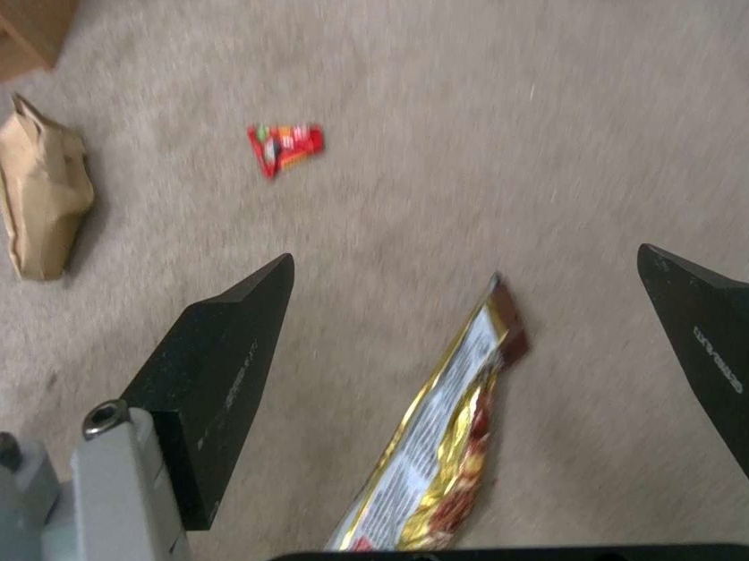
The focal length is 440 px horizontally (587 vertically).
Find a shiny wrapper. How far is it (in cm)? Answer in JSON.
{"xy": [438, 446], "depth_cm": 29.0}
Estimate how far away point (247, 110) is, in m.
0.477
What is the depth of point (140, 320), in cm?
40.2
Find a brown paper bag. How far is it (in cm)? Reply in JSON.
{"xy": [40, 190], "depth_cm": 42.9}
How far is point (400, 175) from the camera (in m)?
0.394
